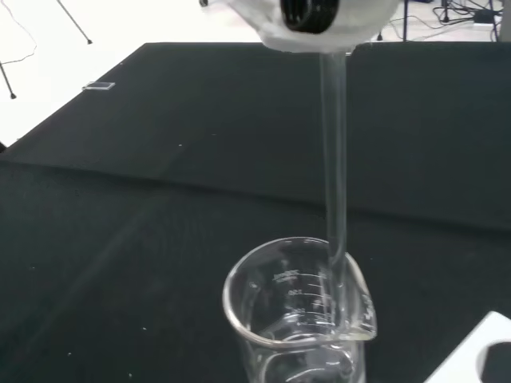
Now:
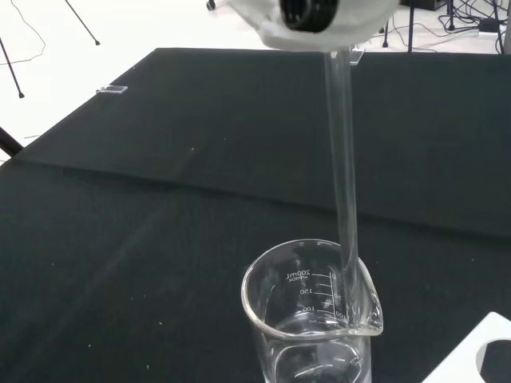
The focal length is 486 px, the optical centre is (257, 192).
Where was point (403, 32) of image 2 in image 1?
[397, 25]
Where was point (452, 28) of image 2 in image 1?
[446, 20]
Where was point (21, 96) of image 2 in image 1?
[13, 97]
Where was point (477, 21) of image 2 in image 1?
[471, 13]
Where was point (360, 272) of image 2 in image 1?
[350, 273]
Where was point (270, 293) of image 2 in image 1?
[255, 296]
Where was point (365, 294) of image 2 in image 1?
[356, 294]
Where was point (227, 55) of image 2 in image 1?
[215, 49]
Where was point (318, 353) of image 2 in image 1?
[308, 360]
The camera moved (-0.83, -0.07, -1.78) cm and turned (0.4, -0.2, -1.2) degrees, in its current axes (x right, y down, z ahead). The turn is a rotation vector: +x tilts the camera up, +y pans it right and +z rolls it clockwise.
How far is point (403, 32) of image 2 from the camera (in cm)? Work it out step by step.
In image 1: (397, 25)
Lens distortion: small
Corrected for the turn = (397, 25) rotated by (-0.4, 0.2, 1.2) degrees = (402, 32)
Disparity in x = 402 - 403 = -1 px, too small to triangulate
Depth by eye ≈ 247.5 cm
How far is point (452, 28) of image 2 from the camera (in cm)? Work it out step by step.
In image 1: (446, 20)
Lens distortion: small
Corrected for the turn = (446, 20) rotated by (-0.4, 0.2, 1.2) degrees = (451, 28)
Disparity in x = 451 - 452 = -1 px, too small to triangulate
Depth by eye ≈ 245.6 cm
